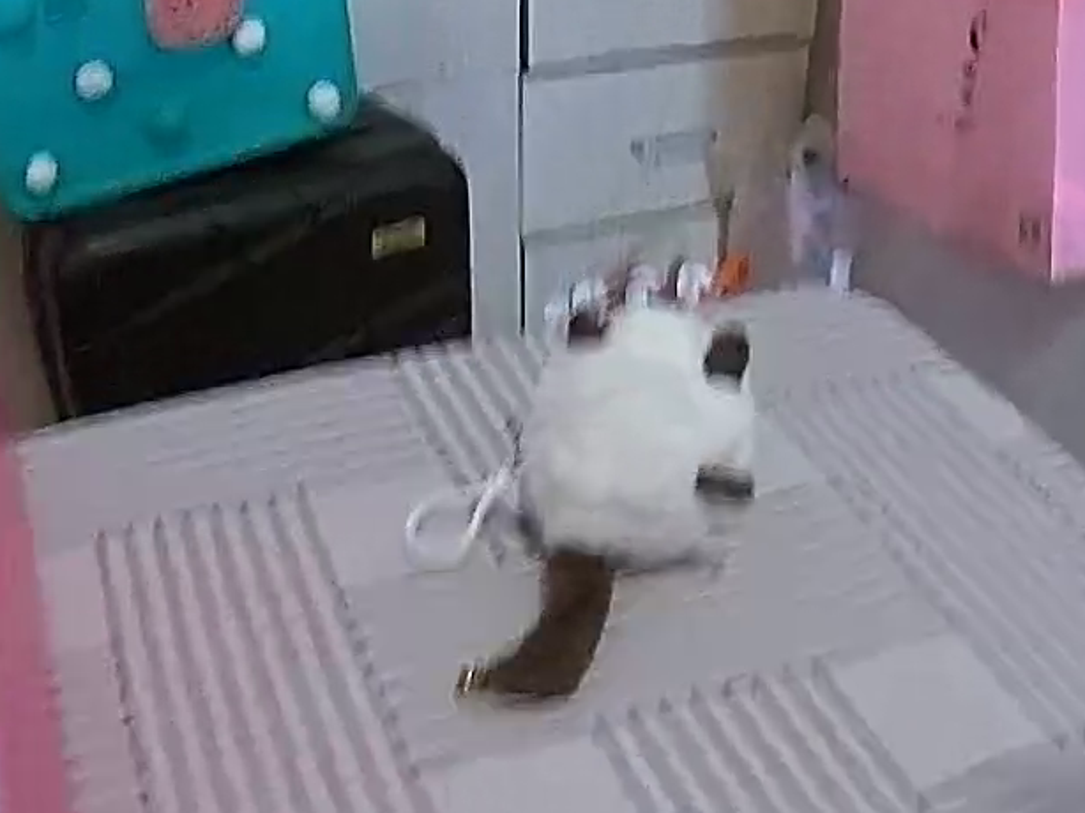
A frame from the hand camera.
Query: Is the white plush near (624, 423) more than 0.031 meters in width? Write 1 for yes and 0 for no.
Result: 1
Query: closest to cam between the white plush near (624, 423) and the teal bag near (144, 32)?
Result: The white plush is closest.
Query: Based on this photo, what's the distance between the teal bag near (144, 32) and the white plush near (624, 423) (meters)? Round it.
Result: It comes to 0.67 meters.
